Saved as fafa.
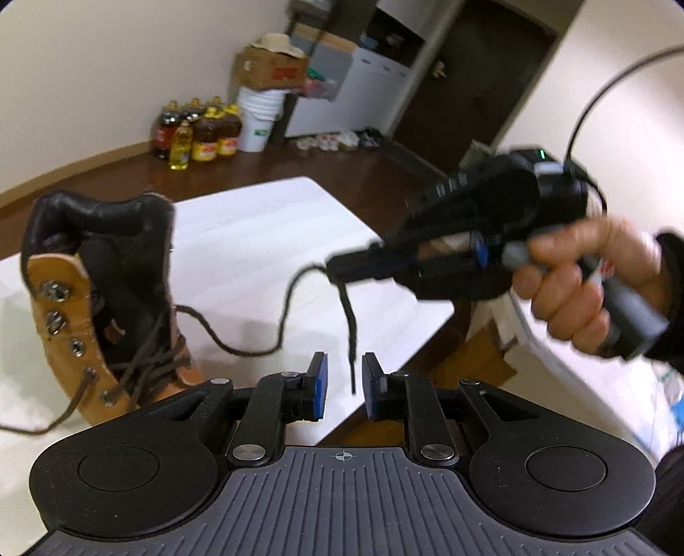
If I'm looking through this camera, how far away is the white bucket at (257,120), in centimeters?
176

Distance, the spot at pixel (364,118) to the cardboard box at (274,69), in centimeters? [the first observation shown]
126

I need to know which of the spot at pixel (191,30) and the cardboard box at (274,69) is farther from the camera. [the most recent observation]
cardboard box at (274,69)

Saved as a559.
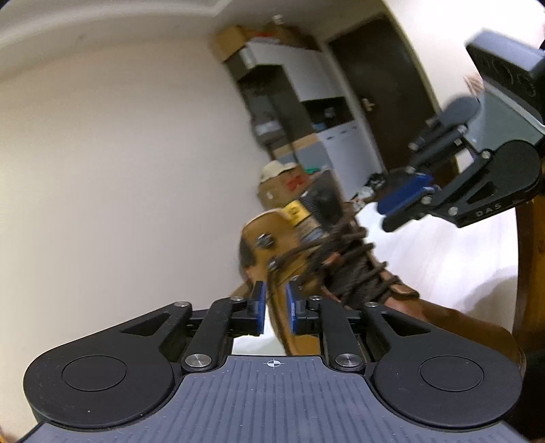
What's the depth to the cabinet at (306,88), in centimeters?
253

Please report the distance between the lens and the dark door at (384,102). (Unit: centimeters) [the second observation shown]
289

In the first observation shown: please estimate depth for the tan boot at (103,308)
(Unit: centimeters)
18

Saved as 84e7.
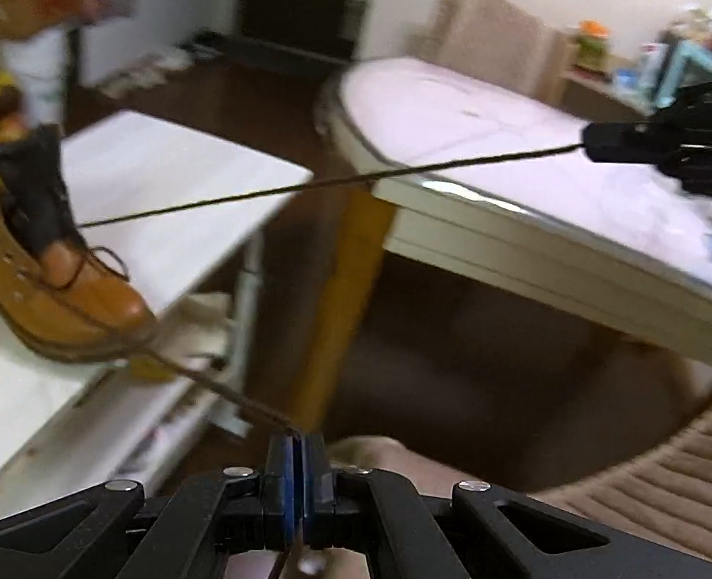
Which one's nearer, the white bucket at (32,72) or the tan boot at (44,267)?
tan boot

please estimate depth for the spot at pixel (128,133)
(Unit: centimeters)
87

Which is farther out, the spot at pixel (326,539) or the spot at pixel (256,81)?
spot at pixel (256,81)

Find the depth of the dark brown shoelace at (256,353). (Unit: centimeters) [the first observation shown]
36

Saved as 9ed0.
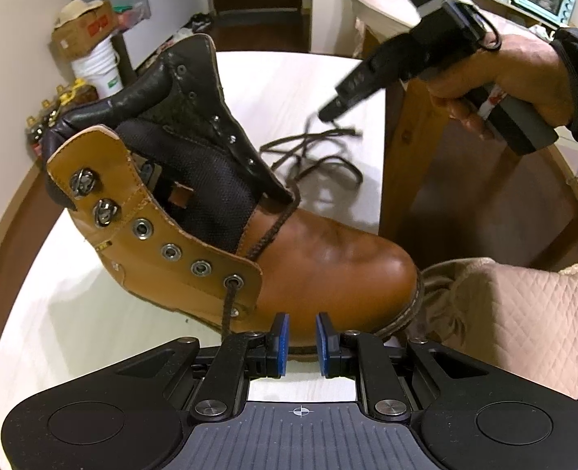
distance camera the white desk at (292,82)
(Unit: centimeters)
47

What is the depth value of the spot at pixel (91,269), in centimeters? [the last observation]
29

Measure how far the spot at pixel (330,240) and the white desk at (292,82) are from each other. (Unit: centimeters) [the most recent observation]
36

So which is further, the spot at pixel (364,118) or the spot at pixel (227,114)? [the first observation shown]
spot at pixel (364,118)

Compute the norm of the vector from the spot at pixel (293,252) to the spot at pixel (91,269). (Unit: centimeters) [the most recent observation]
24

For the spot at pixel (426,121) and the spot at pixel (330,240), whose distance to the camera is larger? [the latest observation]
spot at pixel (426,121)

